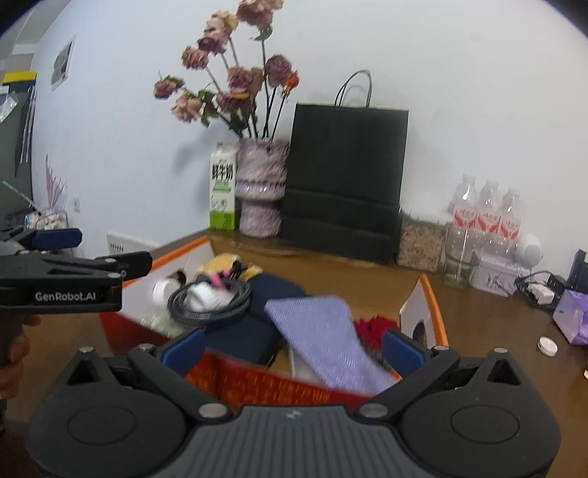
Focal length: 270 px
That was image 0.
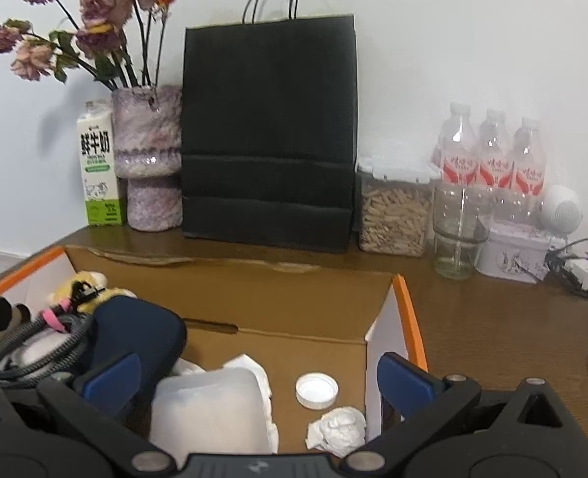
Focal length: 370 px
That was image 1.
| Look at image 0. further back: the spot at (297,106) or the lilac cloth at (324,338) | spot at (297,106) |
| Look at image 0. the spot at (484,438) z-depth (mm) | 38 |
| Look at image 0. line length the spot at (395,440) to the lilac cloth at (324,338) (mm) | 196 |
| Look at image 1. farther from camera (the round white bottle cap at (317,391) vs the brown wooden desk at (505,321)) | brown wooden desk |
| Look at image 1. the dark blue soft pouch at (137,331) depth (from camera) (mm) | 218 |
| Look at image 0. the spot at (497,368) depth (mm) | 70 |
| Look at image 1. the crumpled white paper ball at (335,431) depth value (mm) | 202 |
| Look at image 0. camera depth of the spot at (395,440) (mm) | 45 |
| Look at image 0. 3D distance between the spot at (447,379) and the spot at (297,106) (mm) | 610 |
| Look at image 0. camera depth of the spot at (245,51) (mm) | 612 |
